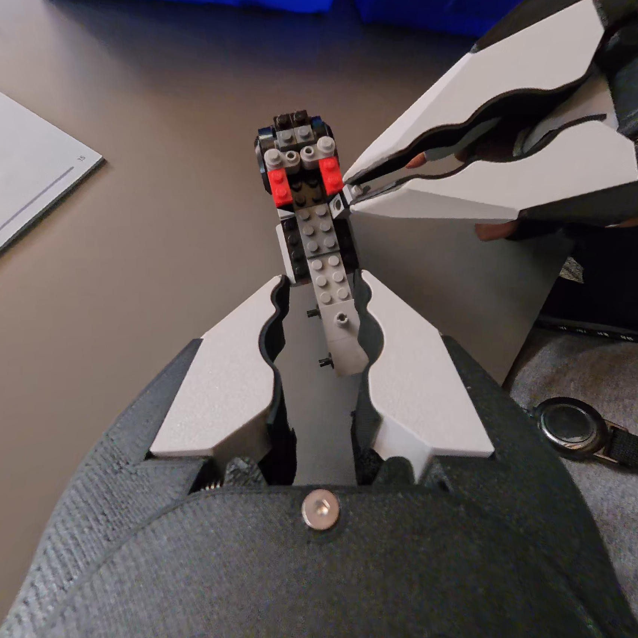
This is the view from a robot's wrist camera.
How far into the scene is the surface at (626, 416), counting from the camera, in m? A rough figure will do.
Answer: 0.17 m.
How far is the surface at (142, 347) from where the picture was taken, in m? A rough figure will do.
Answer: 0.15 m.
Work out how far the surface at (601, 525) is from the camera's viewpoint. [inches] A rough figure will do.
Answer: 6 in.
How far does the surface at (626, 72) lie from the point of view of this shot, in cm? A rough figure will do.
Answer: 11 cm.
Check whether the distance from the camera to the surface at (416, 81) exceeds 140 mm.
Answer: Yes.
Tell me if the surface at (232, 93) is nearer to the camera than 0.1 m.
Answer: No.
